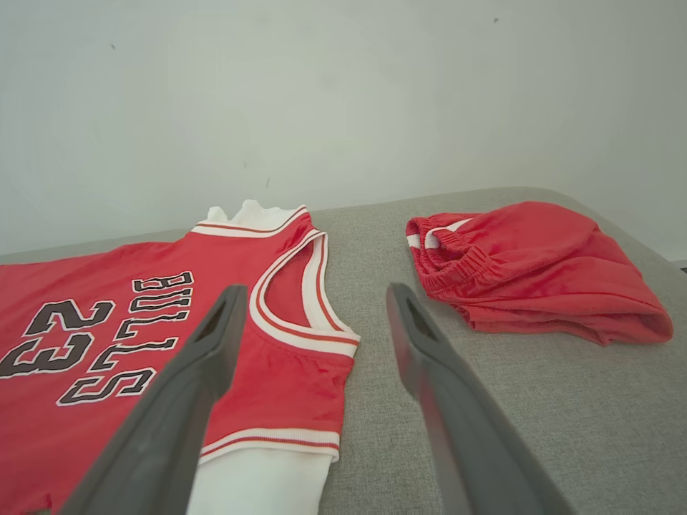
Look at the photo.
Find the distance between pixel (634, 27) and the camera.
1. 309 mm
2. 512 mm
2
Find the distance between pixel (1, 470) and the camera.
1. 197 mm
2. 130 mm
1
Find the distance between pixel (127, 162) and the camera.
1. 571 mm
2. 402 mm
1
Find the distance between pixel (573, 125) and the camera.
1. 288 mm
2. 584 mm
2
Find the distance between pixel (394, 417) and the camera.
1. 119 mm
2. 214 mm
2
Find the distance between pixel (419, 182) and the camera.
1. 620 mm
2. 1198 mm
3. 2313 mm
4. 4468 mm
1
